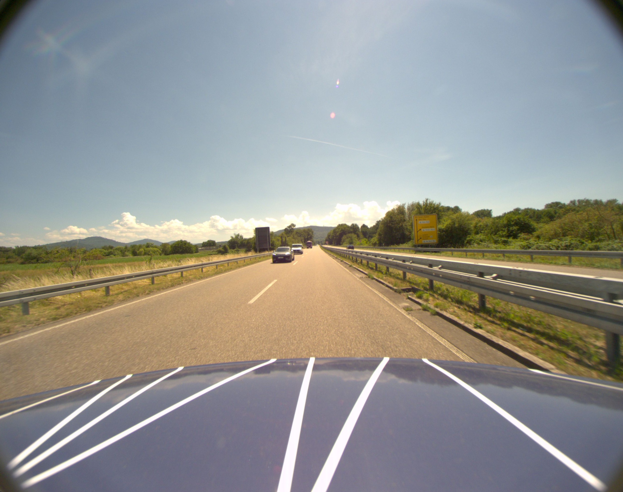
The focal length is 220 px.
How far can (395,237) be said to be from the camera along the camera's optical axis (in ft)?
156

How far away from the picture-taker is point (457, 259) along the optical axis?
20074 millimetres

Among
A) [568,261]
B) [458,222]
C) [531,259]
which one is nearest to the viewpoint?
[568,261]

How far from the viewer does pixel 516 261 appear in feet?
53.9

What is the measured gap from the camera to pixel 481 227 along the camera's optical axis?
29.0 meters

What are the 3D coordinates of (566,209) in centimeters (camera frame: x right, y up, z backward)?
(2322, 352, -1999)

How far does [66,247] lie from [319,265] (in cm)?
1925

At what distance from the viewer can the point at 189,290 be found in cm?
886

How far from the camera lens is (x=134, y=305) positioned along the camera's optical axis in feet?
22.4

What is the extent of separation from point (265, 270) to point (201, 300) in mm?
8420

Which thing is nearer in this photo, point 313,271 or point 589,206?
point 313,271

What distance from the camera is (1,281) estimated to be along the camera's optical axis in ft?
45.1

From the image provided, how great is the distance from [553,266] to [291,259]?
17741 mm

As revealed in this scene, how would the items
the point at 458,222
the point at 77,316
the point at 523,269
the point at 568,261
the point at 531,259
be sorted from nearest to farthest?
1. the point at 77,316
2. the point at 523,269
3. the point at 568,261
4. the point at 531,259
5. the point at 458,222

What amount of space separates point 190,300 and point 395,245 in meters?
46.3

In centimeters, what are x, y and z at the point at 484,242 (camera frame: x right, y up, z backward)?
(2033, 74, -2586)

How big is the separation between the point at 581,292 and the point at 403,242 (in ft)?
136

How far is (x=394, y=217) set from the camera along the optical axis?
49.4 metres

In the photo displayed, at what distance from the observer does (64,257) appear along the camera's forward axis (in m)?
16.4

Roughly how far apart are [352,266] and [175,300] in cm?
1169

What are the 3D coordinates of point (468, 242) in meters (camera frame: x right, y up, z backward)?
(19.48, 0.73, -27.34)

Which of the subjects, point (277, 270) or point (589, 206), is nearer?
point (277, 270)
